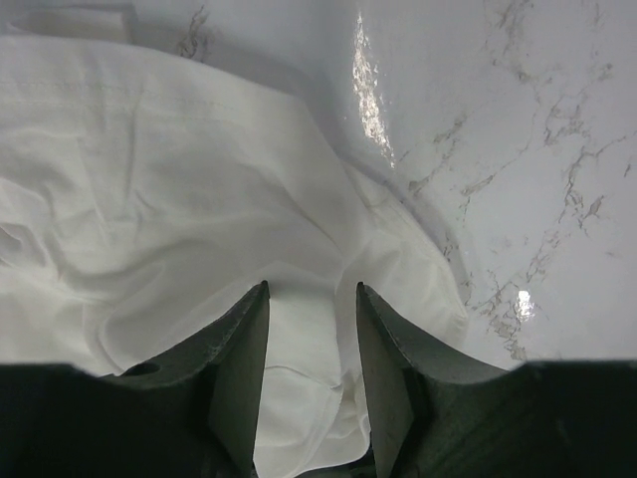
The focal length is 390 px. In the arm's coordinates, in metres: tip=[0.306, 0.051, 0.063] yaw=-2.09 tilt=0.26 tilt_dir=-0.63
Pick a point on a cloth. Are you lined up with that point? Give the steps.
Cloth: pixel (169, 183)
Where the gripper would land: (309, 246)
Error right in the picture ≈ -0.056 m
Error up in the picture ≈ 0.032 m
Picture right, in the arm's axes = (cos(yaw), sin(yaw)) = (cos(-2.09), sin(-2.09)) = (-0.496, -0.868)
Picture up, in the arm's axes = (-sin(yaw), cos(yaw)) = (0.868, -0.496)
Move = error right * picture right + error up * picture up = -0.056 * (-0.496, -0.868) + 0.032 * (0.868, -0.496) = (0.056, 0.033) m
Target = tip + move = (0.306, 0.051) + (0.056, 0.033) = (0.362, 0.084) m
Length of the move = sqrt(0.056^2 + 0.033^2) = 0.065 m
Lined up (within 0.02 m)? 0.065 >= 0.02, so no
